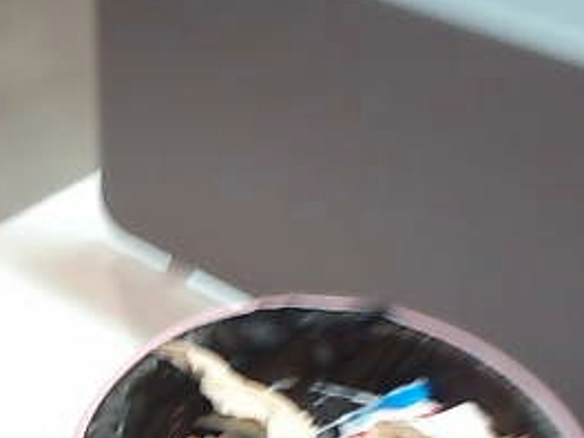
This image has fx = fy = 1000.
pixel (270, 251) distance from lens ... 904 millimetres.
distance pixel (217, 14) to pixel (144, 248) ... 318 millimetres.
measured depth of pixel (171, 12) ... 856 millimetres.
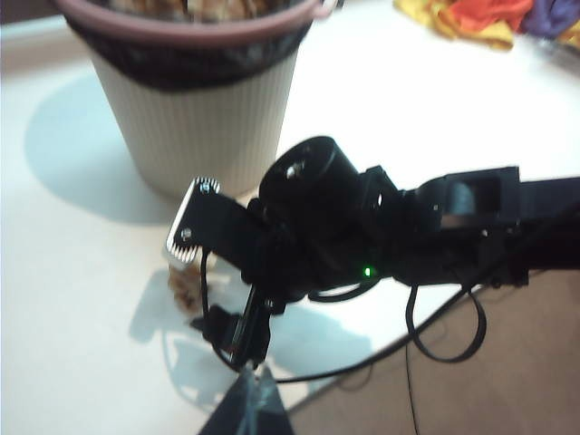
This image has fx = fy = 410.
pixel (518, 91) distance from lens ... 739 millimetres.
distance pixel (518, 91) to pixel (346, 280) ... 630 millimetres.
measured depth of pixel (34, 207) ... 488 millimetres.
